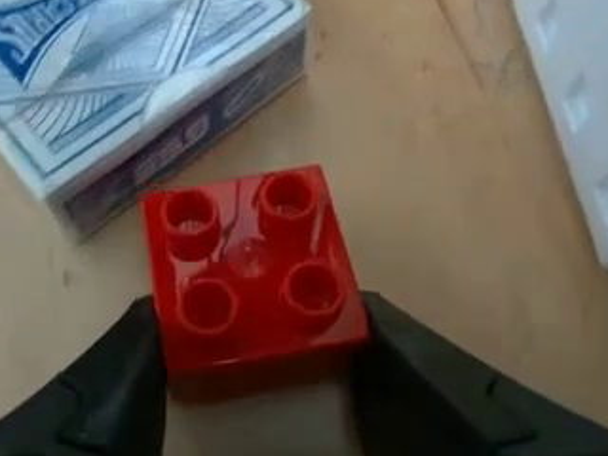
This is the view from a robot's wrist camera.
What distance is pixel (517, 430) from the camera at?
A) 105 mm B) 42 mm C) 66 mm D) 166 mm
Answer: C) 66 mm
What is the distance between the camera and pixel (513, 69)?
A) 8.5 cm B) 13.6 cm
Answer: B) 13.6 cm
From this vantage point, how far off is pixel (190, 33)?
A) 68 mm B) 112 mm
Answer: B) 112 mm
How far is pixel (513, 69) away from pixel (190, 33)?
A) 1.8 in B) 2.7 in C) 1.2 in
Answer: B) 2.7 in
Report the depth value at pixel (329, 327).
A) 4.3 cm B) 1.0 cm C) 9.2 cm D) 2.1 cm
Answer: C) 9.2 cm
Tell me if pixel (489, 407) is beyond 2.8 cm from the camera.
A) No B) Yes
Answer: B) Yes
